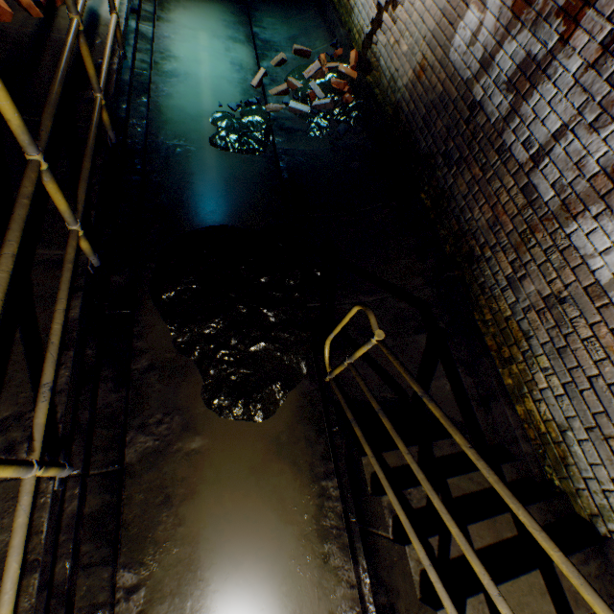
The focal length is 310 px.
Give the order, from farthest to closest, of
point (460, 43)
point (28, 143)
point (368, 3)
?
point (368, 3) → point (460, 43) → point (28, 143)

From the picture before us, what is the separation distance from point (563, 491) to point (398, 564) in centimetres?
142

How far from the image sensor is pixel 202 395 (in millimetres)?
2693

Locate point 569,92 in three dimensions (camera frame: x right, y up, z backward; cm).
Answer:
(183, 150, -214)

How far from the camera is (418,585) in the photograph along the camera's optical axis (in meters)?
1.77

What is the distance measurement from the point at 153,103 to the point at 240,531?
5.19m

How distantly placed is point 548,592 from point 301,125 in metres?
5.47

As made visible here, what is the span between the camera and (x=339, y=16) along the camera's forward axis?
18.1 ft

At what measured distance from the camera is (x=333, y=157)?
4.38 metres

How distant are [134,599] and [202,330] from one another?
6.29 ft

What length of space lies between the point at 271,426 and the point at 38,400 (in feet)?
5.78

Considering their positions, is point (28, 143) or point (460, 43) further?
point (460, 43)

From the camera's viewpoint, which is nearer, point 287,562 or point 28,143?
point 28,143

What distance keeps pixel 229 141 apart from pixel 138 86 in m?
1.41

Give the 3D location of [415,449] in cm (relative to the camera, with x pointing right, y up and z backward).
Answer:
(88, -115, -247)

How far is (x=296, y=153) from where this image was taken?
436cm

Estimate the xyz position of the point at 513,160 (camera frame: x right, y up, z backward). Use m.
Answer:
(1.72, 1.22, -2.56)

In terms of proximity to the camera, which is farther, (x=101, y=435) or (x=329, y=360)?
(x=329, y=360)

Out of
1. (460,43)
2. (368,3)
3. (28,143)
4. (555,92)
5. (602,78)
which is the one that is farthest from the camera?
(368,3)

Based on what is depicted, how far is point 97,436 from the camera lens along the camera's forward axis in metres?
2.26

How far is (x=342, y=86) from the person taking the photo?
15.6 feet

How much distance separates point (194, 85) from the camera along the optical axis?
15.3 ft

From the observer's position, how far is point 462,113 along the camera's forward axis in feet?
9.95
